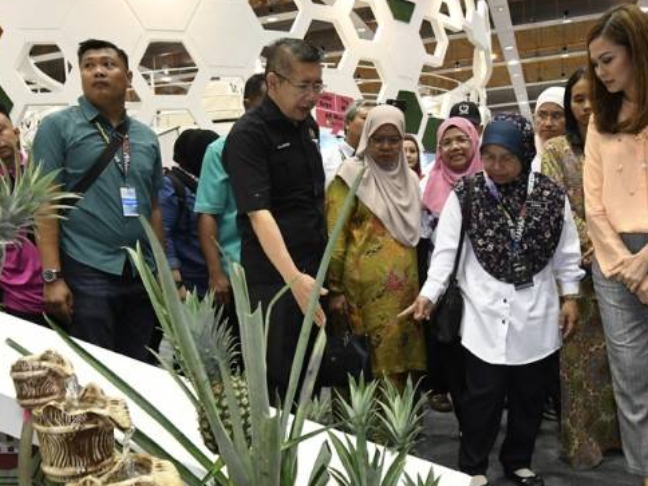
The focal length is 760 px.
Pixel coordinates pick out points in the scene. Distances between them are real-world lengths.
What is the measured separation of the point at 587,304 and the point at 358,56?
179 inches

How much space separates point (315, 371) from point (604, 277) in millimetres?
1439

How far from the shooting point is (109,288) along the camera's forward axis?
2.42 metres

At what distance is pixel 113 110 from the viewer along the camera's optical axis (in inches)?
99.0

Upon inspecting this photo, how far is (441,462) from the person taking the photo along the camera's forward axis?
9.67ft

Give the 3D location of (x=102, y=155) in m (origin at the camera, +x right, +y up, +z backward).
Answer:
(-0.71, 0.28, -2.45)

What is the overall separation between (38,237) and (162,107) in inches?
150

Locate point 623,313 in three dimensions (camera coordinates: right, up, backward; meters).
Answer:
(0.85, -0.20, -2.17)

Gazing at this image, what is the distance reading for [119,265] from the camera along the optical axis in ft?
7.93

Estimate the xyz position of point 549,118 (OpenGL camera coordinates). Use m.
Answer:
(1.01, 0.56, -3.40)

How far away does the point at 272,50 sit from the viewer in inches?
87.3

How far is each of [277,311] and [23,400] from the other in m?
1.53

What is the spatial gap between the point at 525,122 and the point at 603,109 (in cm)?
34

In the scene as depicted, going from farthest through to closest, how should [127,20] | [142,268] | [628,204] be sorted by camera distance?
[127,20], [628,204], [142,268]

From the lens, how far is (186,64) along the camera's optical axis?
17566 mm

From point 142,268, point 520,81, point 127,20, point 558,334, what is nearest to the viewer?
point 142,268

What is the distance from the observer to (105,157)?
96.3 inches

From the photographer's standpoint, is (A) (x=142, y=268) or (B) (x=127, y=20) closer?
(A) (x=142, y=268)

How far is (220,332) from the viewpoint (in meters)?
0.99

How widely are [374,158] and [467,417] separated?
1.00 metres

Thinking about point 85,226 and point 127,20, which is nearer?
point 85,226

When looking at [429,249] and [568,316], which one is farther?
[429,249]

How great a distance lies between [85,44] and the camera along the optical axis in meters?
2.57
